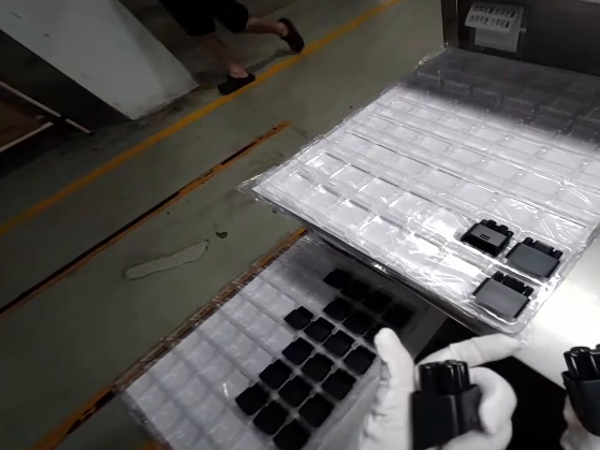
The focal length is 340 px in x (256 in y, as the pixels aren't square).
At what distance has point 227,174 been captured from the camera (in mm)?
1914

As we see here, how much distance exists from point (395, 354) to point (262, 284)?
29.84 inches

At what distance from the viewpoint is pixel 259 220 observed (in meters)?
1.656

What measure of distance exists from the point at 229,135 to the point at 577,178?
1954 mm

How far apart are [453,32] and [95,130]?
2566 mm

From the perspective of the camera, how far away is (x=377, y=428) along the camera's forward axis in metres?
0.192

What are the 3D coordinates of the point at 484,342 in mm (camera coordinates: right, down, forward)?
(122, 106, 218)

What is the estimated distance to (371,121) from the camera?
0.562 m

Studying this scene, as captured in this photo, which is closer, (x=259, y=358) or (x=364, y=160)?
(x=364, y=160)

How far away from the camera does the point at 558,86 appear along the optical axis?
451 mm

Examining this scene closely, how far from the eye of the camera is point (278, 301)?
0.887m

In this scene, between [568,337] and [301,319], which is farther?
[301,319]

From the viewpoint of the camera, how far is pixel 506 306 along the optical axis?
1.063ft

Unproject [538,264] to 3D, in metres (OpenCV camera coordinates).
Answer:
(0.260, 0.062, 0.333)

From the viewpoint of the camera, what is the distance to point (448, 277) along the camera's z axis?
380 millimetres

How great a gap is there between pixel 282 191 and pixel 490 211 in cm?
31.3

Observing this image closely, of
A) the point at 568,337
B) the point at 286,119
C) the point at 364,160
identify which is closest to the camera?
the point at 568,337

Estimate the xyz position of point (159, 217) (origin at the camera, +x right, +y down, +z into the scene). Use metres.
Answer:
(-0.673, -0.066, 2.017)

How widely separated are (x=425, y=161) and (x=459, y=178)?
6.5 cm

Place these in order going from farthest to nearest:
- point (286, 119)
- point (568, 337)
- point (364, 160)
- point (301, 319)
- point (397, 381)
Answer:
point (286, 119), point (301, 319), point (364, 160), point (568, 337), point (397, 381)

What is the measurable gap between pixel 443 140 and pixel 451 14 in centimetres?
34.6

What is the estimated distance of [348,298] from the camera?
801 millimetres

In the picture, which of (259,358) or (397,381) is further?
(259,358)
